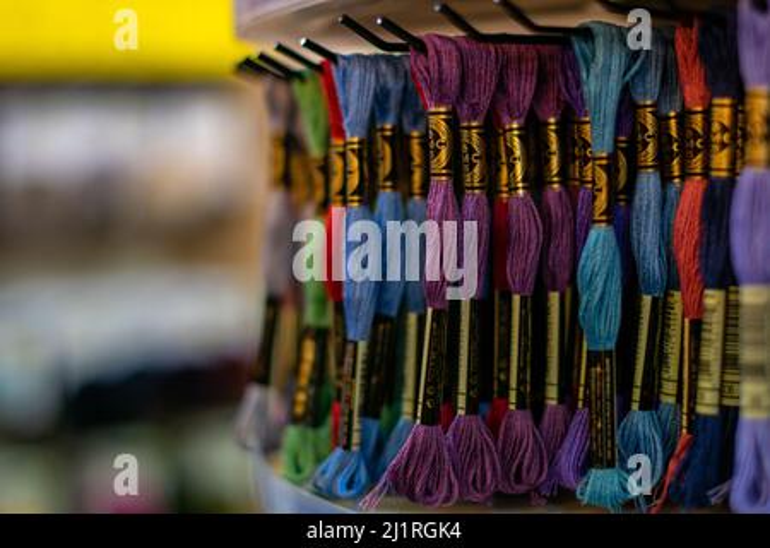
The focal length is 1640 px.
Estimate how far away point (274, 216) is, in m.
0.650
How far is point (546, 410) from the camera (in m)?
0.565
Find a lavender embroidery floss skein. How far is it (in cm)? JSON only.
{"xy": [426, 432], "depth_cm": 55.7}
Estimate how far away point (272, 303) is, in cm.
65.8
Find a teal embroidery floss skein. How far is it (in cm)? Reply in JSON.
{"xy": [601, 262], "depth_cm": 54.8}
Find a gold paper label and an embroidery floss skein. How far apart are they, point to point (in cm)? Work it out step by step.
Gold paper label: at (710, 351), depth ~ 53.7 cm
Embroidery floss skein: at (712, 261), depth ~ 54.0 cm
Difference in the image plane ~ 3.0 cm
Depth difference = 54.0 - 53.7 = 0.3 cm
Distance = sqrt(difference in the image plane**2 + depth difference**2) = sqrt(3.0**2 + 0.3**2) = 3.0 cm
